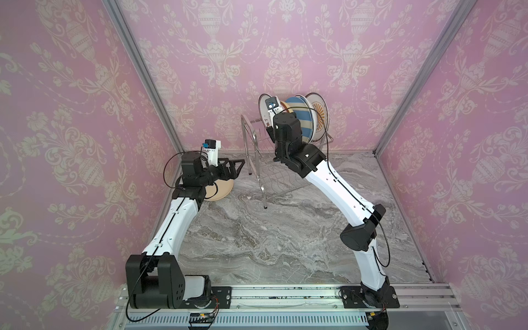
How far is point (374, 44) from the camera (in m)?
0.815
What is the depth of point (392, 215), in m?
0.972
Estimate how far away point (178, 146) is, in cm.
121.1
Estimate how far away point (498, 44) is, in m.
0.618
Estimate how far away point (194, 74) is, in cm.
91.6
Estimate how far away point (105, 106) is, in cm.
70.1
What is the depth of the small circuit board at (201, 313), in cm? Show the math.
Real span ≈ 7.9 cm
Endpoints: (190, 313), (212, 313)
Span in pixels = 212 - 190 = 22 px
Focal length ≈ 200 px
Depth = focal length * real span / span in pixels = 200 * 7.9 / 22 = 71.8 cm
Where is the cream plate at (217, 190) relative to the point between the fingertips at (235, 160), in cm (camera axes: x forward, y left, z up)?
-6.6, 5.6, -11.4
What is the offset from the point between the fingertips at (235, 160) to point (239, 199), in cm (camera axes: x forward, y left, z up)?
23.4, 2.0, -18.5
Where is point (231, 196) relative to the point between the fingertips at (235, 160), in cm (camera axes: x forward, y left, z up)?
23.9, 5.7, -17.0
